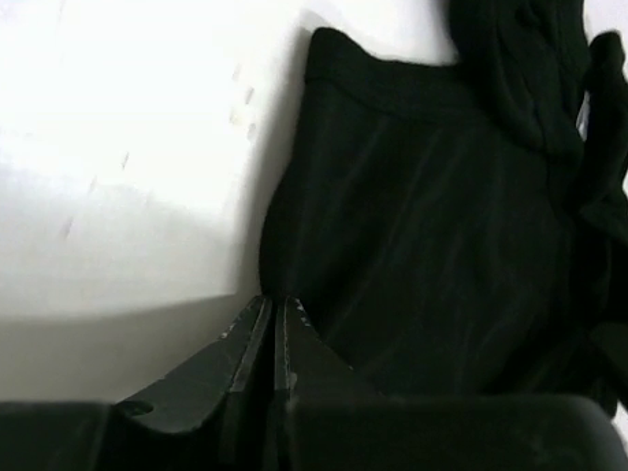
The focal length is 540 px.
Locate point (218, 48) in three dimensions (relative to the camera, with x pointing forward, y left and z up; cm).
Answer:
(12.8, 2.3, 4.5)

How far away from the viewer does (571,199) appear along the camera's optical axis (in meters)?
0.288

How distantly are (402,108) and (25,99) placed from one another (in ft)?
0.382

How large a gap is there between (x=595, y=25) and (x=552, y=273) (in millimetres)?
131

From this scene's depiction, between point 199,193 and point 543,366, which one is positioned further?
point 543,366

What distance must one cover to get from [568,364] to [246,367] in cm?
25.3

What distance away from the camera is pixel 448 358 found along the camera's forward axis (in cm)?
21.8

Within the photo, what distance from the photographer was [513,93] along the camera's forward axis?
221mm

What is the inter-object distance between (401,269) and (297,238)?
0.181 ft

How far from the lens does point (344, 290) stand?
0.548 ft

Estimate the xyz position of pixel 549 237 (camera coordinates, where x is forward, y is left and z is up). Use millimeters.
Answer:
(279, -121, -1)

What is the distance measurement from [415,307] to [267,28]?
0.111m

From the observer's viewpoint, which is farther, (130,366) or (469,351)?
(469,351)

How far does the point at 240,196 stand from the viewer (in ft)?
0.458

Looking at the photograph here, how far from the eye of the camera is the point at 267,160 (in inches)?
5.68

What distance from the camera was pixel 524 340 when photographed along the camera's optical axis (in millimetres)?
274

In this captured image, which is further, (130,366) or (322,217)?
(322,217)

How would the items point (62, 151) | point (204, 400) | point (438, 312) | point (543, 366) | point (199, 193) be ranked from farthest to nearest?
point (543, 366), point (438, 312), point (199, 193), point (62, 151), point (204, 400)

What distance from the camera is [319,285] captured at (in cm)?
16.2

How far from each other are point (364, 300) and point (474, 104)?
0.295 ft

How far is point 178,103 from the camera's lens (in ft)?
0.404

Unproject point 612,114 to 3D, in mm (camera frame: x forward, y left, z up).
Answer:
(291, -158, 64)

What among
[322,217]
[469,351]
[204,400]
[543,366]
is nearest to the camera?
[204,400]
